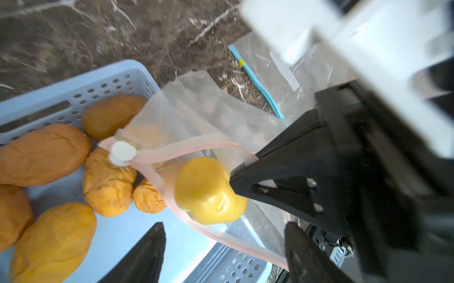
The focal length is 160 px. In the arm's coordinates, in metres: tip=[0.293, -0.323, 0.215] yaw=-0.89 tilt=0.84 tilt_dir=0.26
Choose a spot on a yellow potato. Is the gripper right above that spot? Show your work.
Yellow potato: at (208, 193)
Going straight down, the gripper lands at: (199, 216)
Gap right in the picture ≈ 0.005 m
Gap up in the picture ≈ 0.019 m
Picture right, in the arm's axes = (cos(yaw), sin(yaw)) = (cos(-0.89), sin(-0.89)) = (0.629, -0.777)
Picture up, in the arm's axes = (-sin(yaw), cos(yaw)) = (0.777, 0.629)
Move = gap right * picture right + gap up * picture up = 0.005 * (0.629, -0.777) + 0.019 * (0.777, 0.629) = (0.018, 0.008) m
New position = tip + move = (0.293, -0.323) + (0.018, 0.008) = (0.311, -0.315) m
Distance to move = sqrt(0.018^2 + 0.008^2) = 0.01970 m
Lined up (within 0.02 m)? 0.01970 < 0.02, so yes
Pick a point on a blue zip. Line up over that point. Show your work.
Blue zip: at (257, 78)
Going straight down, the gripper lands at: (199, 216)
Gap right in the picture ≈ 0.178 m
Gap up in the picture ≈ 0.278 m
Picture right, in the arm's axes = (cos(yaw), sin(yaw)) = (cos(-0.89), sin(-0.89)) = (0.629, -0.777)
Picture up, in the arm's axes = (-sin(yaw), cos(yaw)) = (0.777, 0.629)
Move = gap right * picture right + gap up * picture up = 0.178 * (0.629, -0.777) + 0.278 * (0.777, 0.629) = (0.328, 0.037) m
New position = tip + move = (0.293, -0.323) + (0.328, 0.037) = (0.621, -0.286) m
Distance to move = sqrt(0.328^2 + 0.037^2) = 0.330 m
Lined up before moving (within 0.02 m)? 0.330 >= 0.02, so no
